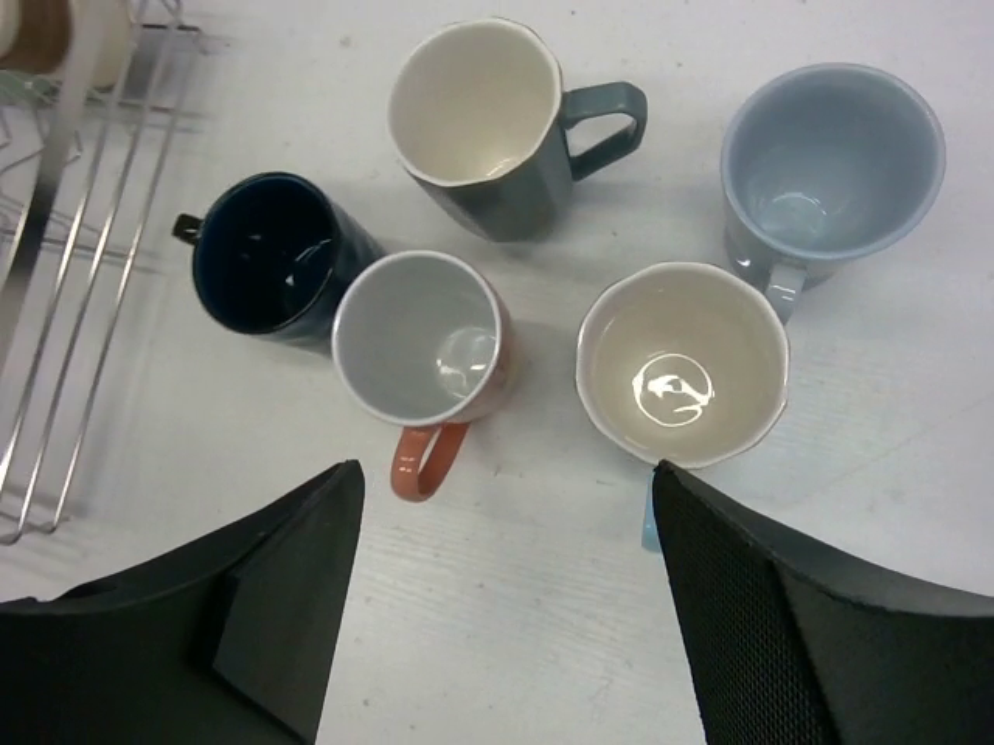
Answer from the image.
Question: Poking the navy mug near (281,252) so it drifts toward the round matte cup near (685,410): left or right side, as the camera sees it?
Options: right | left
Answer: left

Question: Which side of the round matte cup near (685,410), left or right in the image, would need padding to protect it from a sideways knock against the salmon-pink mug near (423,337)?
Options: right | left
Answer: left

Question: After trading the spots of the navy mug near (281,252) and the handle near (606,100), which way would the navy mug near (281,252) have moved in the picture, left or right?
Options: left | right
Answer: right

